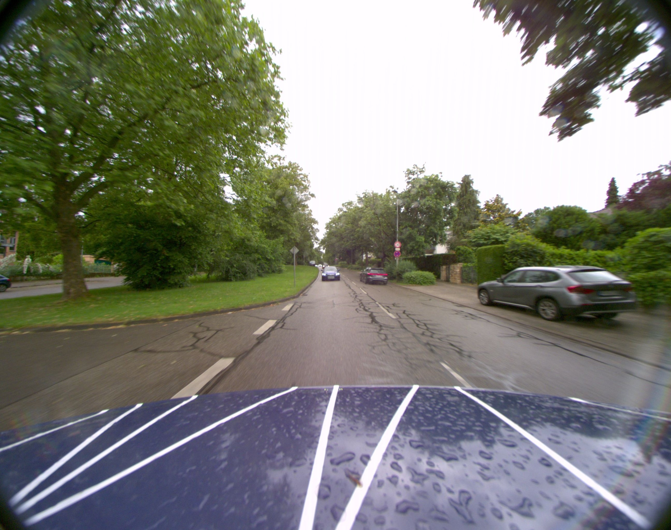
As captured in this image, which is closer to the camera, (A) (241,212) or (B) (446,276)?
(A) (241,212)

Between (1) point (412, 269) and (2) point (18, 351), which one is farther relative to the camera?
(1) point (412, 269)

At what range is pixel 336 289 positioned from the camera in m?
16.1

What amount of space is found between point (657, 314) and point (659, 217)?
11587mm

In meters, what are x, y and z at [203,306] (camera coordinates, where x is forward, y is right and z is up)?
(9.07, -5.15, -1.50)

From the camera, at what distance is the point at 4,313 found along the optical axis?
8832 mm

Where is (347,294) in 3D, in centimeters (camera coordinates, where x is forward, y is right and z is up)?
(1313, 59, -149)

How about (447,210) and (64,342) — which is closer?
(64,342)

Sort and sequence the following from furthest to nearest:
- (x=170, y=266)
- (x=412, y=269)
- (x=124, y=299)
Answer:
(x=412, y=269)
(x=170, y=266)
(x=124, y=299)

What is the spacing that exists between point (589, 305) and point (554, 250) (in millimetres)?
10239

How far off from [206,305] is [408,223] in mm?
18123

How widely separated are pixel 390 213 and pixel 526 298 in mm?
17484

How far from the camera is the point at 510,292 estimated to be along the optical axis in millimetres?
8007

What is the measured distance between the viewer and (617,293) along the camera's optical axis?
591cm

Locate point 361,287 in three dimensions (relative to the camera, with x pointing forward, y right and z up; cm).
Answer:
(1673, 178, -143)

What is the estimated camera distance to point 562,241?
1352cm

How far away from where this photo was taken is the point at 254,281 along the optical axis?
21.4 meters

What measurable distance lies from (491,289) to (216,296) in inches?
482

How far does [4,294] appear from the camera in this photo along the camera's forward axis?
16.9 m

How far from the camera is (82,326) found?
662 centimetres

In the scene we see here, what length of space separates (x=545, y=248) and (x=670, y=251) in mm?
5796

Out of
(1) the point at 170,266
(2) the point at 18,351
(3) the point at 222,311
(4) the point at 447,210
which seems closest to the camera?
(2) the point at 18,351

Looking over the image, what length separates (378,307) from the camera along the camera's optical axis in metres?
9.03
